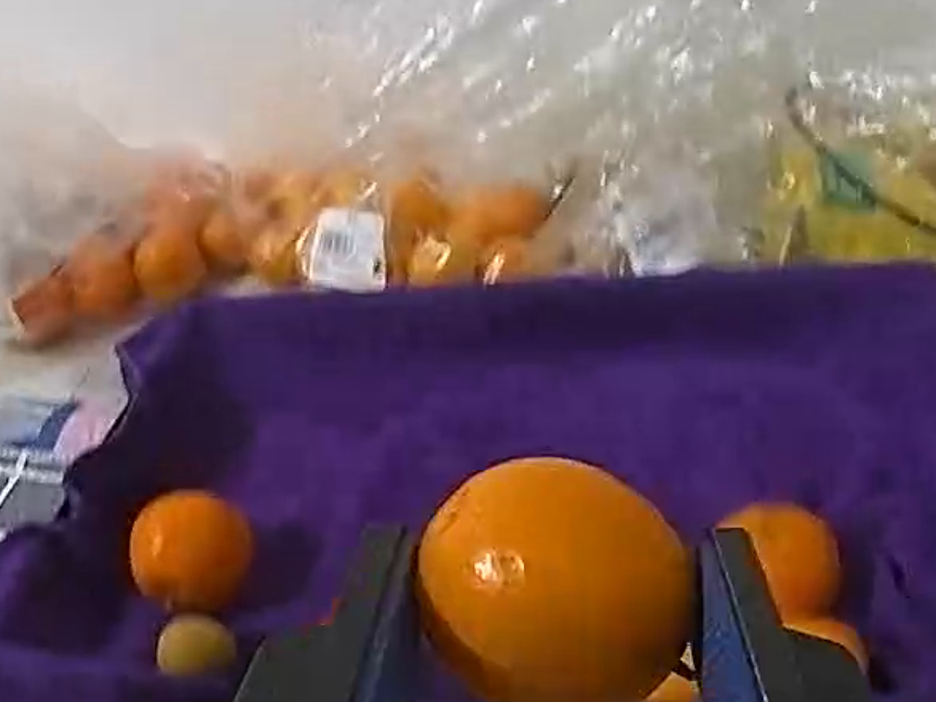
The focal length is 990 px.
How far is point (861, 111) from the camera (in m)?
0.40
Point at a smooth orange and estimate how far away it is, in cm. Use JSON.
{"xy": [558, 590], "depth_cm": 10.3}
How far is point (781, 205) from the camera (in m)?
0.41
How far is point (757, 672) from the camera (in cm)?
8.5
